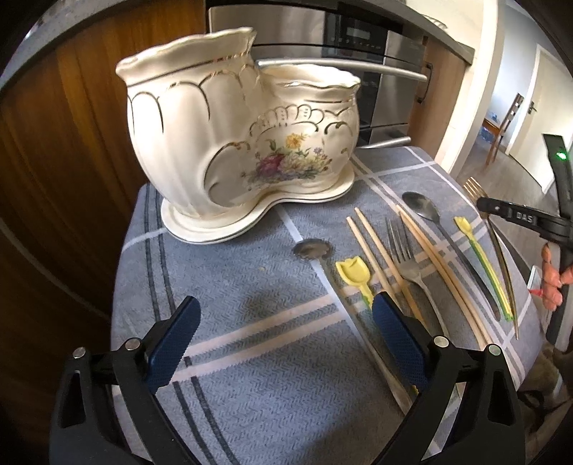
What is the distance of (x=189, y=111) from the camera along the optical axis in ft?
0.280

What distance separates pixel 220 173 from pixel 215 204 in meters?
0.027

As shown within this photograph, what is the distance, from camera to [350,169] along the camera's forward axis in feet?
0.688

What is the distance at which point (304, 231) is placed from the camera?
19.0cm

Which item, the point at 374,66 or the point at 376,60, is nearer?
the point at 374,66

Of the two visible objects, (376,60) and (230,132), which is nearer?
(230,132)

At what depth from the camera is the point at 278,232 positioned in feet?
0.618

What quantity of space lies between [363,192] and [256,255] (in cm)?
13.3

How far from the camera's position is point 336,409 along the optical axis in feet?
0.339

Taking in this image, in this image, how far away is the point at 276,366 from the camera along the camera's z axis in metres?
0.122

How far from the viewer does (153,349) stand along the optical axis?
0.063 metres

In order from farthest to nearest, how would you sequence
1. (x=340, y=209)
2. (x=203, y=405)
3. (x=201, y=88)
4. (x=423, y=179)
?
(x=423, y=179) > (x=340, y=209) > (x=203, y=405) > (x=201, y=88)

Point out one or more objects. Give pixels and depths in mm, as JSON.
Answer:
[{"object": "blue checked cloth", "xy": [251, 343], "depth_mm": 131}, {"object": "cream two-pot ceramic holder", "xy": [236, 143], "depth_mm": 109}, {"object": "steel fork", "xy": [405, 250], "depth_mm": 178}]

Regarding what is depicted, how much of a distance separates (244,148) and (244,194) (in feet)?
0.132

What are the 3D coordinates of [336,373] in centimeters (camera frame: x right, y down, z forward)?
(3.2, 8.8, 11.9)

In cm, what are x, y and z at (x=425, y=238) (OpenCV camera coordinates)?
(13.6, 0.2, 18.5)

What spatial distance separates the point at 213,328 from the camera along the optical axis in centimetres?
13.6

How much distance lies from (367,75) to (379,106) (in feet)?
0.355
